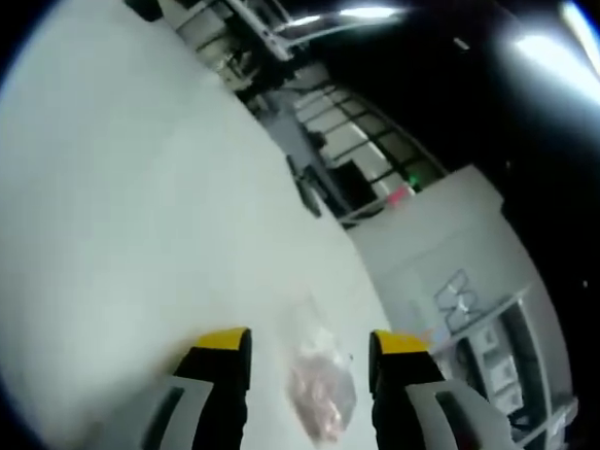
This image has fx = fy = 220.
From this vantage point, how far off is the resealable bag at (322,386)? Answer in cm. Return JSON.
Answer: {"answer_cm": 14.0}
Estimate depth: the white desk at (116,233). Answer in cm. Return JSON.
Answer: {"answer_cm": 7.9}
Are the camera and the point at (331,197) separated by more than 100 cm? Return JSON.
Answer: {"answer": true}
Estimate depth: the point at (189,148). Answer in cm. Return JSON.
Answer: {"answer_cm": 17.4}
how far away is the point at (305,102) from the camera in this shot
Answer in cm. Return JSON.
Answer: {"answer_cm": 508.7}
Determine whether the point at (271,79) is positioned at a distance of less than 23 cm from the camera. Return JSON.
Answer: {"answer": false}
